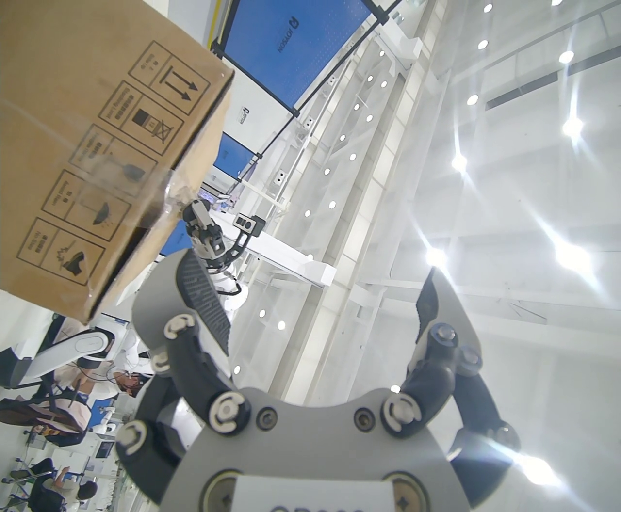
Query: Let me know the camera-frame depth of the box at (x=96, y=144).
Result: 0.14 m.
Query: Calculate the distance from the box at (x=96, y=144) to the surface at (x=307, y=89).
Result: 2.99 m.
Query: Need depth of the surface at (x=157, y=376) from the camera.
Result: 0.08 m.
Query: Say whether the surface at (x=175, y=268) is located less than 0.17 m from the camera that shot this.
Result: Yes.
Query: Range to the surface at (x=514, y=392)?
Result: 3.65 m.
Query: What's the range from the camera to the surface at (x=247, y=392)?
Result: 0.07 m.
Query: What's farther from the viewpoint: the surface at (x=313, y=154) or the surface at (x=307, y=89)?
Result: The surface at (x=313, y=154).
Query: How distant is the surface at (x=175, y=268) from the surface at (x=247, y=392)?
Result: 0.06 m.
